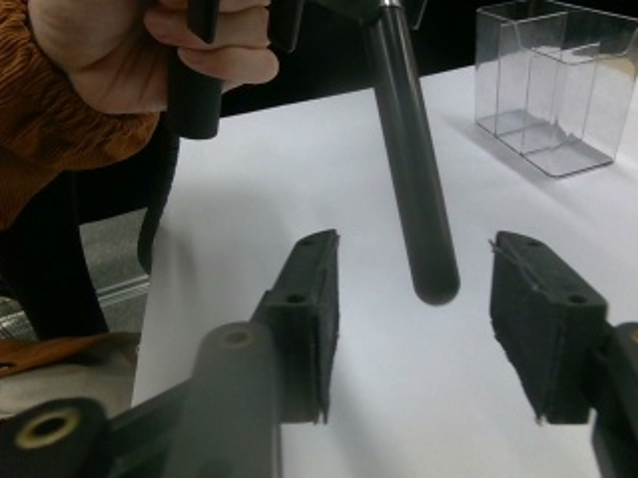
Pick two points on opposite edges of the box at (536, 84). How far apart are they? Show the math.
Actual size ≈ 13.1 cm
Edge pixels: (475, 71), (629, 104)
Apparent size = sqrt((629 - 475)^2 + (104 - 71)^2) = 157 px
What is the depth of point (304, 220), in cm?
31.9
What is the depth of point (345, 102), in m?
0.50
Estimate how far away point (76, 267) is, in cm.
43.6
